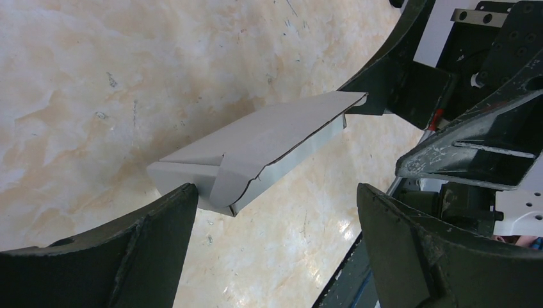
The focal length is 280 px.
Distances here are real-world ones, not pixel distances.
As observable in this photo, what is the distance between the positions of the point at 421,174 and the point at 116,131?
199mm

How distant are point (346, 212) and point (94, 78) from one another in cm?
33.8

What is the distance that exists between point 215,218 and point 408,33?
0.226m

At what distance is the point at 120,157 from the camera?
0.624 ft

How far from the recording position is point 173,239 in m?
0.116

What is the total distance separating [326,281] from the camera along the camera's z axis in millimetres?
359

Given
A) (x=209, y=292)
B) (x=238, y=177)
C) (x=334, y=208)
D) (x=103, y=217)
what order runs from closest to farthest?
(x=238, y=177) → (x=103, y=217) → (x=209, y=292) → (x=334, y=208)

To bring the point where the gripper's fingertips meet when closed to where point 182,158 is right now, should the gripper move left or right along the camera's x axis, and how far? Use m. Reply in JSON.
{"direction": "left", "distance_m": 0.055}

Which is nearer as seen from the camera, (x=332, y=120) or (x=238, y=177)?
(x=238, y=177)

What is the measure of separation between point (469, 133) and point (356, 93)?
0.082 m

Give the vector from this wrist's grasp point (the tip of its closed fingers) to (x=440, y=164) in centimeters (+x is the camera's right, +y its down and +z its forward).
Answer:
(9.8, -1.3, 1.5)

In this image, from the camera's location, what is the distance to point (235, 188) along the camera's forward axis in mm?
137

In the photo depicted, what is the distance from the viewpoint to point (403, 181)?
1.784ft

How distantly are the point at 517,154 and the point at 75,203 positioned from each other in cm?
26.6

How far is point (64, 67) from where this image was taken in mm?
169

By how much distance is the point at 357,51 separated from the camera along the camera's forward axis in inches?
17.35

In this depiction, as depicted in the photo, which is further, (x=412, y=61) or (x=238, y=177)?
(x=412, y=61)

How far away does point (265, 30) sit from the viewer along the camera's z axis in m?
0.295

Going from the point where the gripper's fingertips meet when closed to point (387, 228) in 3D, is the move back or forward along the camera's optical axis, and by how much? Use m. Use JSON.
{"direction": "back", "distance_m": 0.042}

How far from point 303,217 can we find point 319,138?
0.575 ft

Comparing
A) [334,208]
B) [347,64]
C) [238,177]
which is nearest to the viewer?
[238,177]

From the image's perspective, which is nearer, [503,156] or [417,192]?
[503,156]

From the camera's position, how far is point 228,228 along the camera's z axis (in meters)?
0.253

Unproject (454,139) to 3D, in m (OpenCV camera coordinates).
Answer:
(0.101, -0.008, 0.156)

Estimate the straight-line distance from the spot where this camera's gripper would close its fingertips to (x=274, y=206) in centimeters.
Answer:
15.1

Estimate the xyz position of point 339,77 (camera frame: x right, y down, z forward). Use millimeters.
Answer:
(91, -110, 398)

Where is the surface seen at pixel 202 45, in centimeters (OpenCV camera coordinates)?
(-6.4, -9.4, 23.9)
